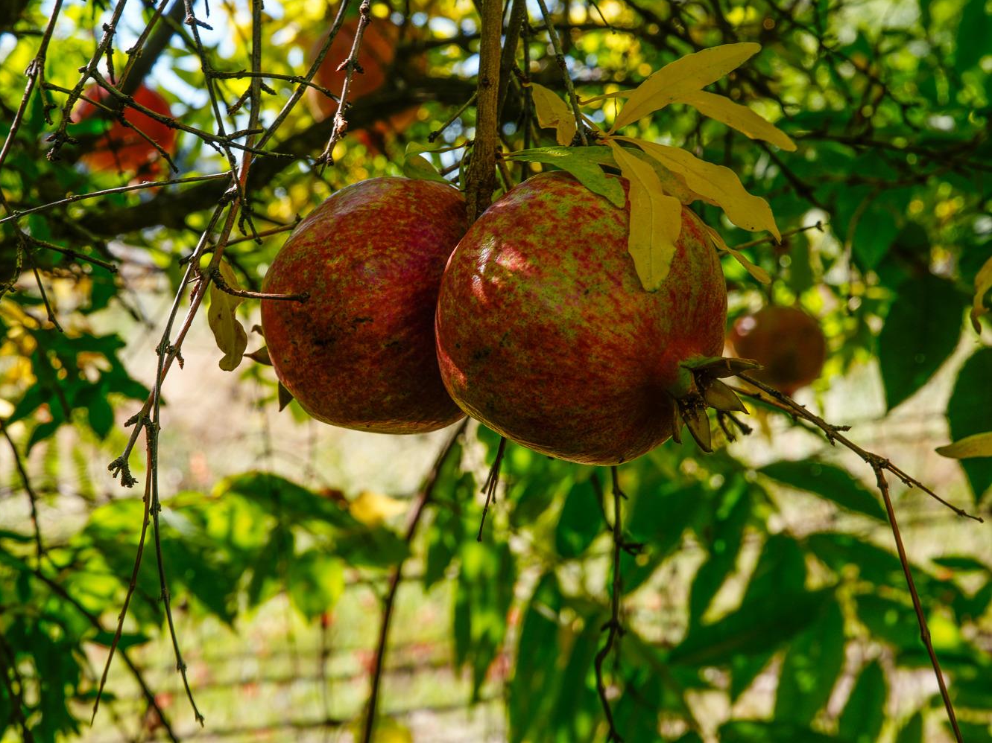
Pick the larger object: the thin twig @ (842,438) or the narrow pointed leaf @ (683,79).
The thin twig

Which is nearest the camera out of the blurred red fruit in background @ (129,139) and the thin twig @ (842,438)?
The thin twig

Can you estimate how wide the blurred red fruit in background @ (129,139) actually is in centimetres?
7.2cm

